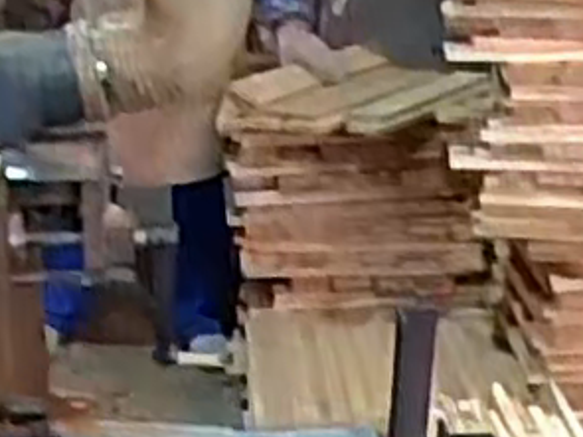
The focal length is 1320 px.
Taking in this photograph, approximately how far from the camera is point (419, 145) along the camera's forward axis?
263.3 centimetres

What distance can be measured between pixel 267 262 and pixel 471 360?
1.708ft

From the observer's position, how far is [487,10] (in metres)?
2.015

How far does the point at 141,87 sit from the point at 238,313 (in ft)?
4.106

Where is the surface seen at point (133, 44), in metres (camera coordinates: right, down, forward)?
(-0.195, -0.215, 1.655)

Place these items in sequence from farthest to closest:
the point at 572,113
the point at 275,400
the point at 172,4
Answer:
1. the point at 275,400
2. the point at 572,113
3. the point at 172,4

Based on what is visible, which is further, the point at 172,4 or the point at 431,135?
the point at 431,135

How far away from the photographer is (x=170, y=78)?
1.688m

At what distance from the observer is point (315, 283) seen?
9.106ft

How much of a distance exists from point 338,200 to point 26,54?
1153mm

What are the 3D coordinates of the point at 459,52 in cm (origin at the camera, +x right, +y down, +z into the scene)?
(26.0, -25.7, 203.9)

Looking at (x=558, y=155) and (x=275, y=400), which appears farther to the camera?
(x=275, y=400)

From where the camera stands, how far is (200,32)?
1656mm

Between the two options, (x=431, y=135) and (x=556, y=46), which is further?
(x=431, y=135)

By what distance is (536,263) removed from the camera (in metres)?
2.089

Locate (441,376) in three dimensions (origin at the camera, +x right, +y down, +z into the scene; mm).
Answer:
(283, 298, 2464)

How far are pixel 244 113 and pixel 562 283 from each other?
0.797 metres

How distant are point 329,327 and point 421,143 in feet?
1.352

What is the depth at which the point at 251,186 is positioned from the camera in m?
2.756

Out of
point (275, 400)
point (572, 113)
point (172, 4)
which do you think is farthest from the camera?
point (275, 400)

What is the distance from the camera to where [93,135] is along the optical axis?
5.581ft

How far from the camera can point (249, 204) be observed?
276.6 cm

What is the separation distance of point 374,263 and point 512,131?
0.828 m
